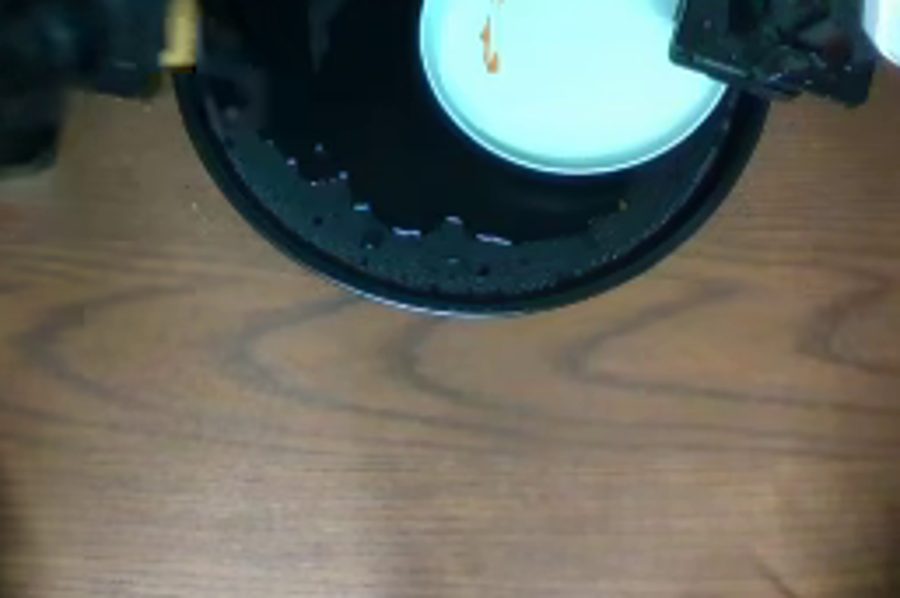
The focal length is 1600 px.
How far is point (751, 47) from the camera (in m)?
0.810
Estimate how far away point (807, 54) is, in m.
0.775
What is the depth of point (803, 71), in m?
0.815
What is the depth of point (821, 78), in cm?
82.0
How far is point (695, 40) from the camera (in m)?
0.820
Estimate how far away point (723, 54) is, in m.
0.819
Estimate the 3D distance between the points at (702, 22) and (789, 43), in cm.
5.7
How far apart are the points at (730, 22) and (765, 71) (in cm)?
3.1
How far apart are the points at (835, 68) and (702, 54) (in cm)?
6.9
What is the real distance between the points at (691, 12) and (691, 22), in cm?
0.6
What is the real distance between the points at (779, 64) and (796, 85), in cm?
2.1
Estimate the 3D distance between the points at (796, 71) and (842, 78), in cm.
2.7
